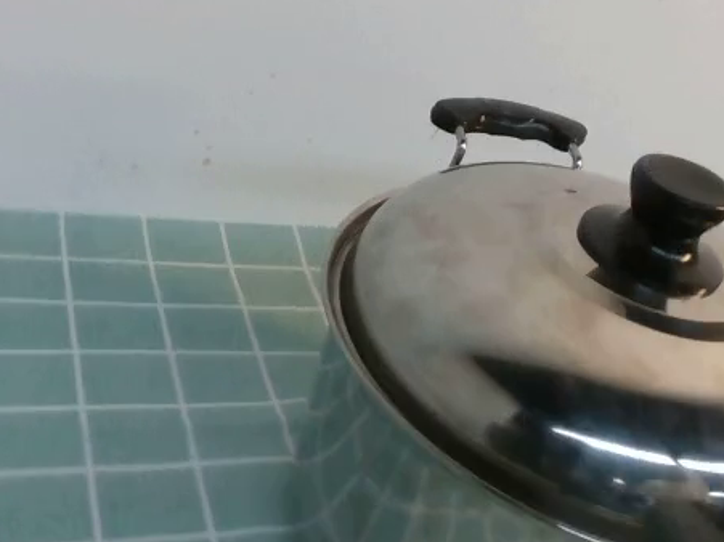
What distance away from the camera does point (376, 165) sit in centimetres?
63.6

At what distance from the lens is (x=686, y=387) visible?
1.009 feet

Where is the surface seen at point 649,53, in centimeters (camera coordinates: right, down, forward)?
(18.0, -13.6, 62.8)

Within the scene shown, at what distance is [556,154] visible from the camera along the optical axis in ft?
2.145

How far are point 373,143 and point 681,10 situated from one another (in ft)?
0.669

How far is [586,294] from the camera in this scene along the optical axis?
340 mm

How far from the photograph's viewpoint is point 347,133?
61.7cm

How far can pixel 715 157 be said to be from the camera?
689mm

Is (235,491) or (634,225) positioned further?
(235,491)

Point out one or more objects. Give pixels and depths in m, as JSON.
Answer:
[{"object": "lid", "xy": [585, 331], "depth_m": 0.324}]

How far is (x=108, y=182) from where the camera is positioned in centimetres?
60.1

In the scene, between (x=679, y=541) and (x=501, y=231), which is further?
(x=501, y=231)

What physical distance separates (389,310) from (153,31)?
0.286m

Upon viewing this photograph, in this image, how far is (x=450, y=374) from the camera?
0.316m

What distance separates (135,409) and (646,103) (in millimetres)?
387

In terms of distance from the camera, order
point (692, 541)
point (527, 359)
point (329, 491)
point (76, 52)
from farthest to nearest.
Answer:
point (76, 52)
point (329, 491)
point (527, 359)
point (692, 541)

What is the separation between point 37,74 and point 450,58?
0.792 feet

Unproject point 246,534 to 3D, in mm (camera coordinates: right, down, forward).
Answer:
(-52, 120, 432)
